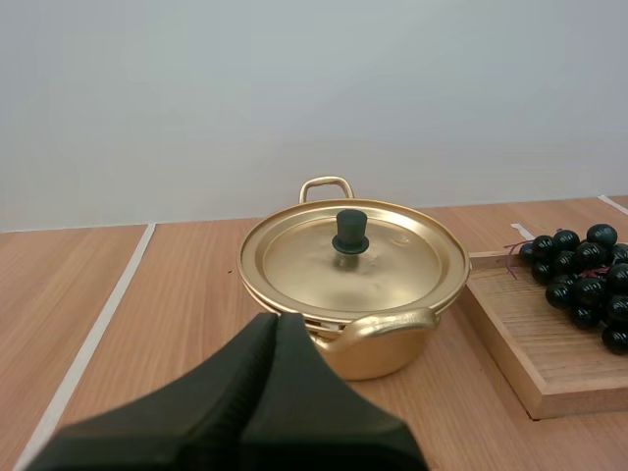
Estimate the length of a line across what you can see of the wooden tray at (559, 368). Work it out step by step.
Real size ≈ 15.7 cm
Edge pixels: (492, 252), (594, 411)
Apparent size = √((594 − 492)² + (411 − 252)²) = 189 px
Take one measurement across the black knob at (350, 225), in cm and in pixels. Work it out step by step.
Real size ≈ 3.2 cm
Edge pixels: (350, 209), (350, 253)
Apparent size = 253 − 209 = 44 px
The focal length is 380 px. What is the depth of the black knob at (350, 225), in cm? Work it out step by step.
Depth = focal length × real size ÷ apparent size = 380 × 3.2 ÷ 44 = 27.6 cm
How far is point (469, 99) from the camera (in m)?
0.44
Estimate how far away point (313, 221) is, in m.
0.34
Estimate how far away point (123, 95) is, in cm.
39.9
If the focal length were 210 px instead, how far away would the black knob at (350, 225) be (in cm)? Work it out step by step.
Depth = focal length × real size ÷ apparent size = 210 × 3.2 ÷ 44 = 15.3 cm
